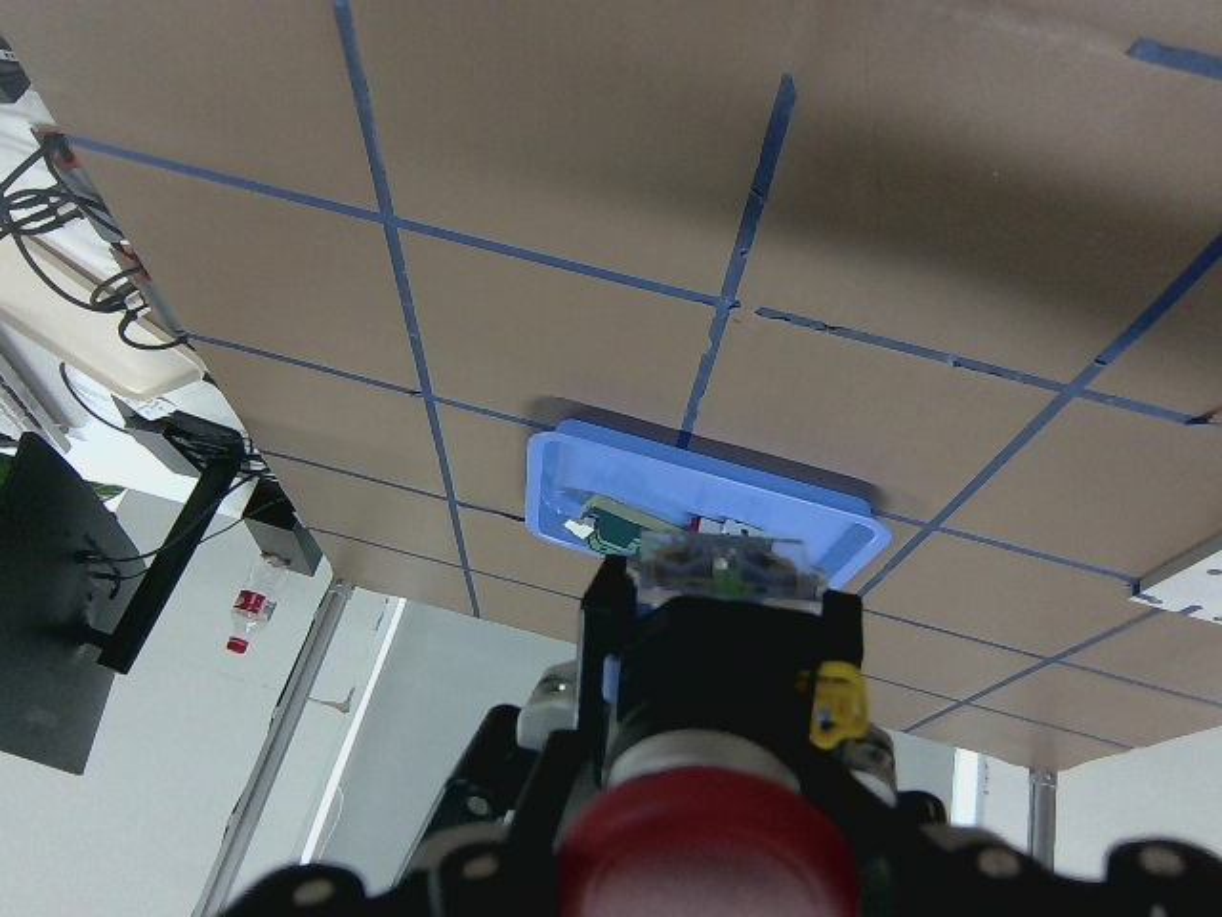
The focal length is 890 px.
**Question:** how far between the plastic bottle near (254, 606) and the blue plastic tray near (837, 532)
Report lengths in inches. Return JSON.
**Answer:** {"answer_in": 41.5}

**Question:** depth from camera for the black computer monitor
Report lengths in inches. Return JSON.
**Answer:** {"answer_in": 43.6}

